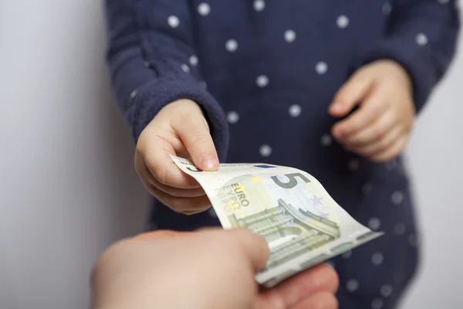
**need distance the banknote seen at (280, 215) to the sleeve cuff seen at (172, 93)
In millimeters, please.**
92 mm

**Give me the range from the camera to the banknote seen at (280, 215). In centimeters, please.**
30 cm

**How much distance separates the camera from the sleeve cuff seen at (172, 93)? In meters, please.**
0.33 m

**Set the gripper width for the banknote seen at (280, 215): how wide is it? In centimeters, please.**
6 cm

